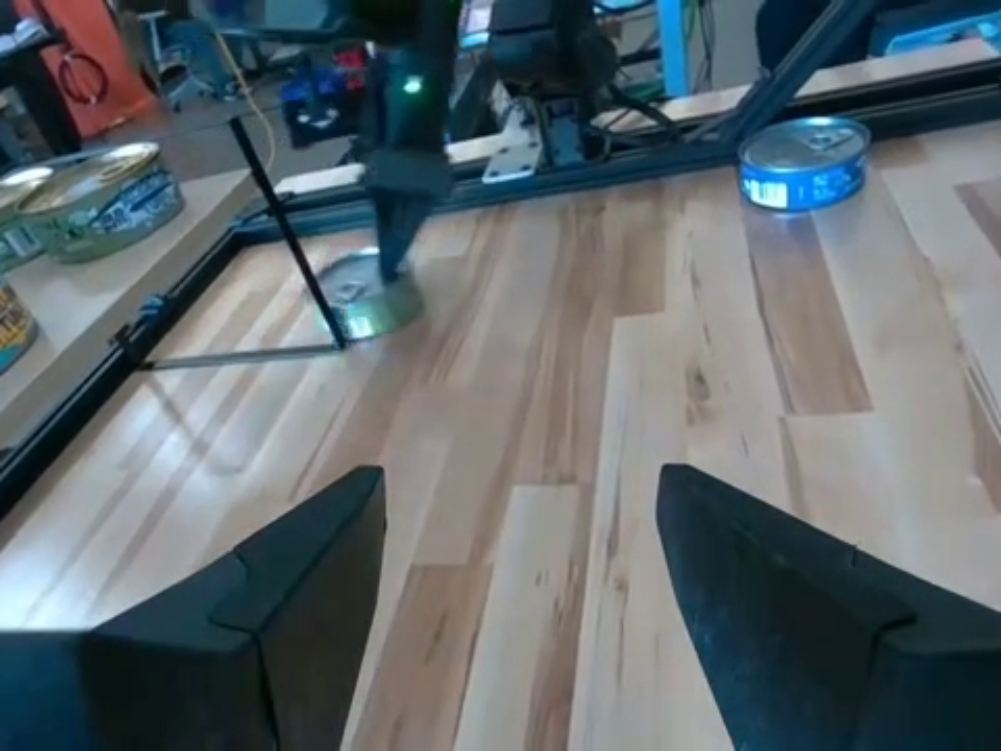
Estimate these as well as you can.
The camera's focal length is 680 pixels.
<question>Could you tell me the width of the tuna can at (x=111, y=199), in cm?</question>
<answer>I'd estimate 7.8 centimetres.</answer>
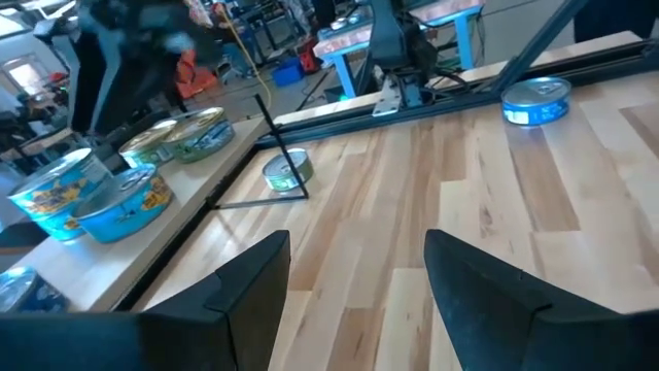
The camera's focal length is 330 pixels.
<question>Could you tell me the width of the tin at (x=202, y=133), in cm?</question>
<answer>I'd estimate 7.8 centimetres.</answer>
